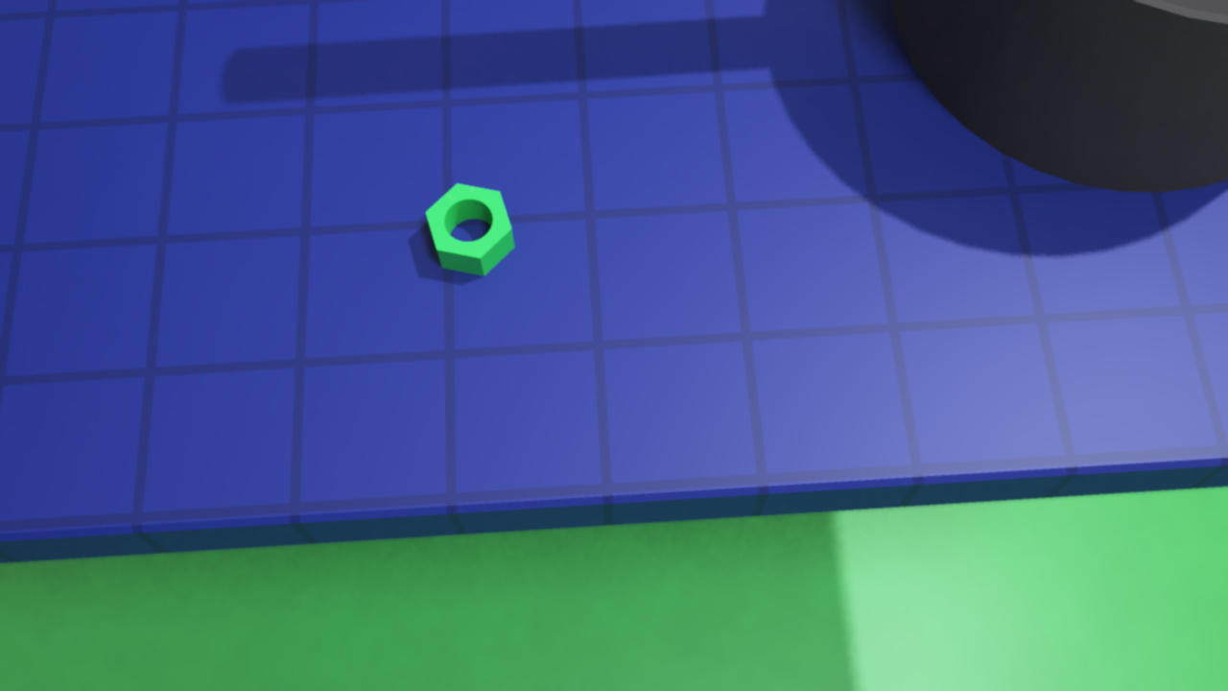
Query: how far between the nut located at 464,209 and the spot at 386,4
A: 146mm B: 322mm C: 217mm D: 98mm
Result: D
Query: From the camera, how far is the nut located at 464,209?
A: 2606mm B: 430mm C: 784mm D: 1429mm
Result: B
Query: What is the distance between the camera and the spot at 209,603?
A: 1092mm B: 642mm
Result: A
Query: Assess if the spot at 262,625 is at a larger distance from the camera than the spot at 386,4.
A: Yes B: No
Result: A
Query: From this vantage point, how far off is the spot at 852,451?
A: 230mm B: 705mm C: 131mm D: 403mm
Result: D
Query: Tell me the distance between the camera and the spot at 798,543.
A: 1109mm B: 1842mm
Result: A
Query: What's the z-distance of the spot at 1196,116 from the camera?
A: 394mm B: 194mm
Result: A
